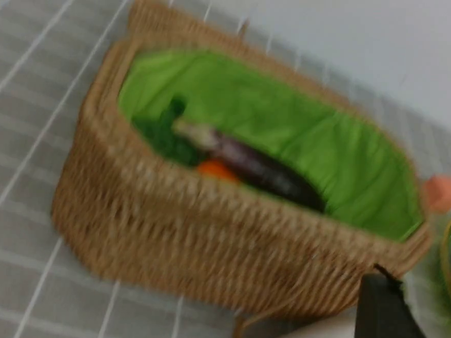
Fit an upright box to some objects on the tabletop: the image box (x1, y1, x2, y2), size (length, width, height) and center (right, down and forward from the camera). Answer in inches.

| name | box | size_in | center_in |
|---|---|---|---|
| wicker basket | [52, 24, 431, 318] | [9.6, 6.1, 5.0] | [0.3, 0.5, 14.6] |

